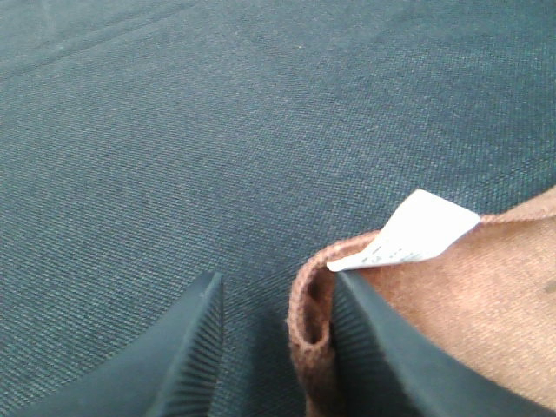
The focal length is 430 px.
Identify the one closer to the camera: pixel x=486, y=158 or pixel x=535, y=44.
A) pixel x=486, y=158
B) pixel x=535, y=44
Answer:
A
What is the depth separation between pixel x=176, y=327 and pixel x=499, y=291, the farther of the two?
A) 6.4 centimetres
B) 26.0 centimetres
C) 3.2 centimetres
D) 12.9 centimetres
Answer:
A
Range to pixel x=507, y=118?
A) 20.0 centimetres
B) 58.8 centimetres
C) 34.3 centimetres
D) 100.8 centimetres
Answer:
A
What is the direct line distance between pixel x=176, y=327 and pixel x=523, y=128?
A) 17.9 centimetres
B) 12.5 centimetres
Answer:
A
Ranking pixel x=360, y=327 and pixel x=523, y=128 by distance from the camera, which comes out farther?
A) pixel x=523, y=128
B) pixel x=360, y=327
Answer:
A
Give me the direct distance from pixel x=360, y=327 to pixel x=499, y=291.
A) 17.9 centimetres
B) 8.3 centimetres
Answer:
B
What is the distance between pixel x=486, y=158 and pixel x=535, y=44, measured point to point?
A) 8.9 centimetres
B) 38.4 centimetres
C) 79.7 centimetres
D) 18.5 centimetres
Answer:
A
